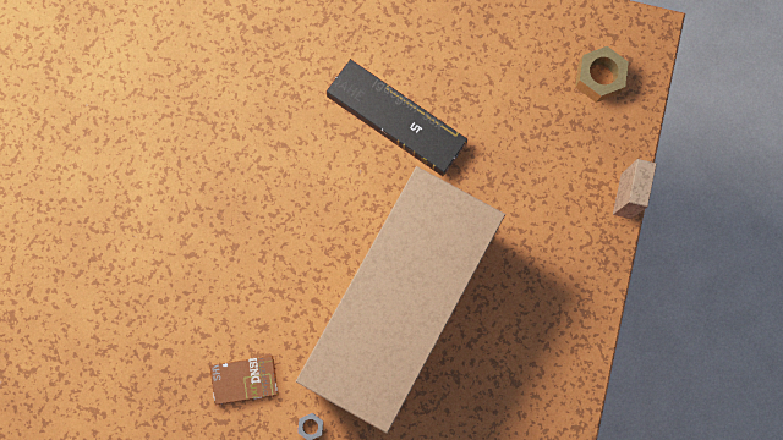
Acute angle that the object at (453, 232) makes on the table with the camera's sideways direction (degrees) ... 61
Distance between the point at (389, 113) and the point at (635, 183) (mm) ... 209
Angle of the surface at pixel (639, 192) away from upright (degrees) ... 89
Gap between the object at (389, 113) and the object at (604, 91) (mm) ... 107
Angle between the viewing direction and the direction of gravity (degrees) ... 10
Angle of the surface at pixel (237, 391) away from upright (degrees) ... 90
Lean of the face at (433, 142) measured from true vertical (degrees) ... 90
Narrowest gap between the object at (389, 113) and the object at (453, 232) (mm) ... 23
